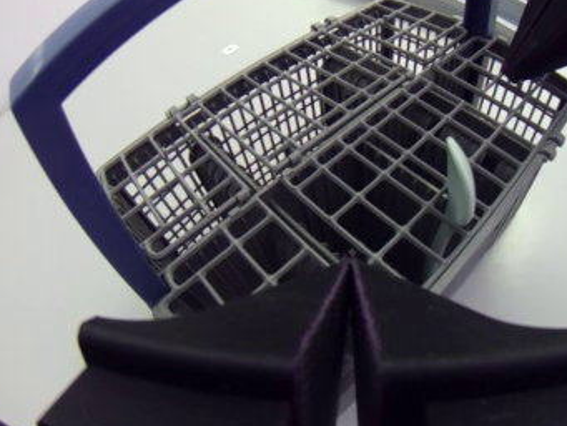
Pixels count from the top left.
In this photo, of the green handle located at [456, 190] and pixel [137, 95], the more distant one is pixel [137, 95].
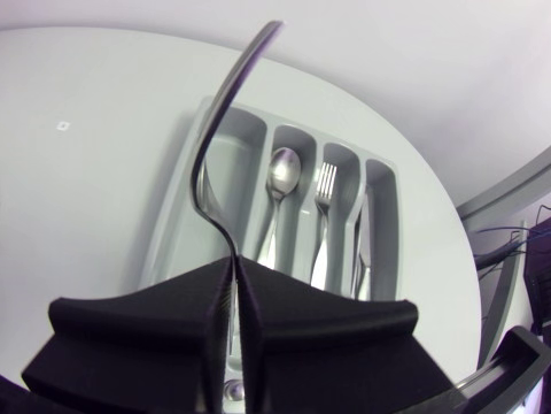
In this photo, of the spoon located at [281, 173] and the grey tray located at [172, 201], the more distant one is the spoon.
